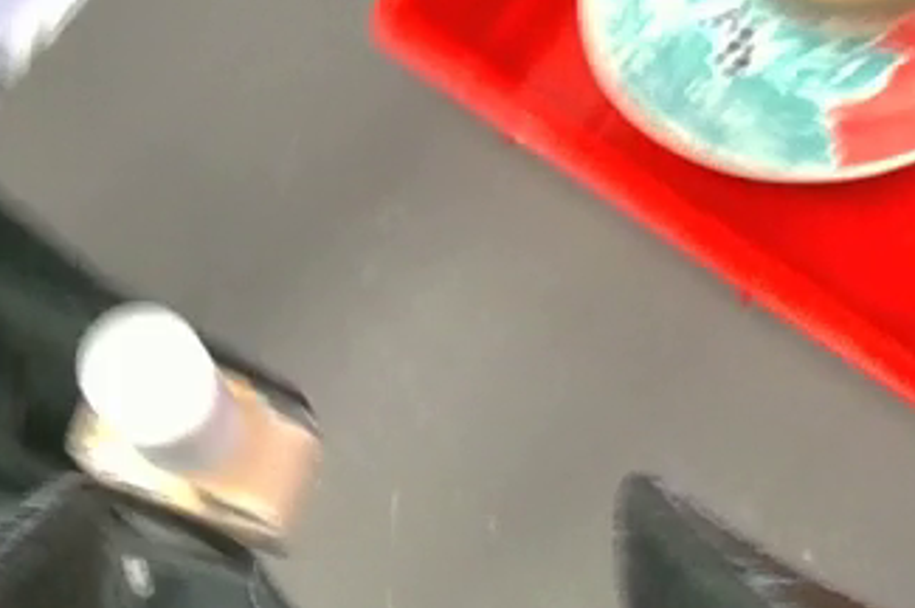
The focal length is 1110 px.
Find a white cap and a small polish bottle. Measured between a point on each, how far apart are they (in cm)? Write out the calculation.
White cap: at (150, 378), depth ≈ 15.0 cm
Small polish bottle: at (175, 432), depth ≈ 15.1 cm
Gap across the image ≈ 0.8 cm
Depth gap = 15.1 − 15.0 = 0.1 cm
Straight-line distance = √(gap across the image² + depth gap²) = √(0.8² + 0.1²) = 0.8 cm
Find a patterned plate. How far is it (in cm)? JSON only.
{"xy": [770, 94], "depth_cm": 51.7}
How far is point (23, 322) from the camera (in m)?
0.17
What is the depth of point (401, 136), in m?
0.60
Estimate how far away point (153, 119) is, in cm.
66.6
